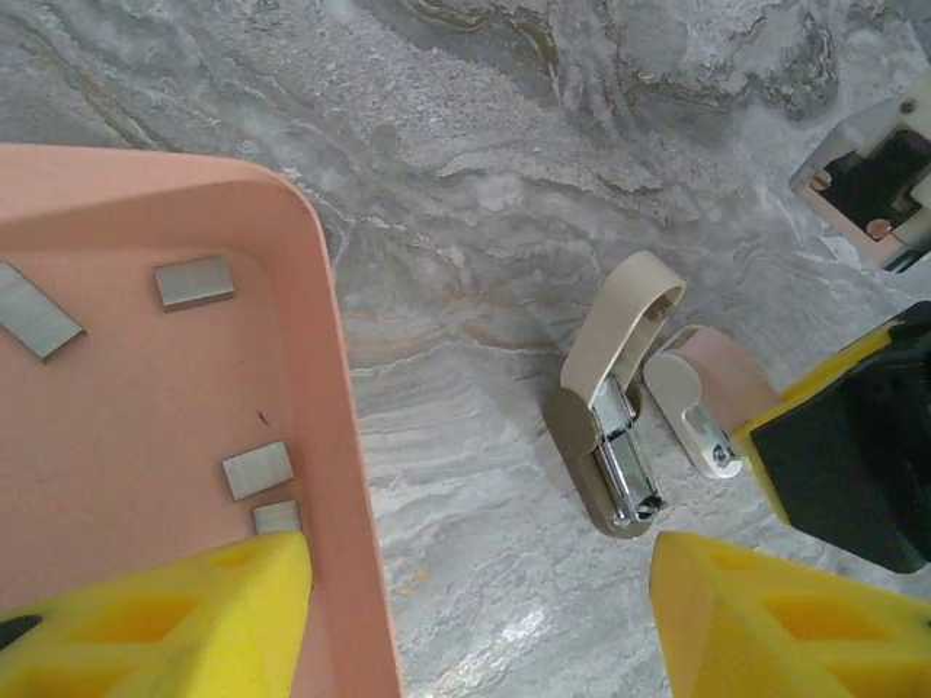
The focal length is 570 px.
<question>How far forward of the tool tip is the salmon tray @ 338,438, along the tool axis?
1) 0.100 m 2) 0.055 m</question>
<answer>2</answer>
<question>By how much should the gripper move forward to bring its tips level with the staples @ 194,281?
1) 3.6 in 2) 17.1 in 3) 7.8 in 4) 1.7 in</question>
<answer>1</answer>
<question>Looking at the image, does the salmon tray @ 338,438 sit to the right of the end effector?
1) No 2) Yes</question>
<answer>1</answer>
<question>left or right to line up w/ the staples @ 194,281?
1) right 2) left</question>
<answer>2</answer>
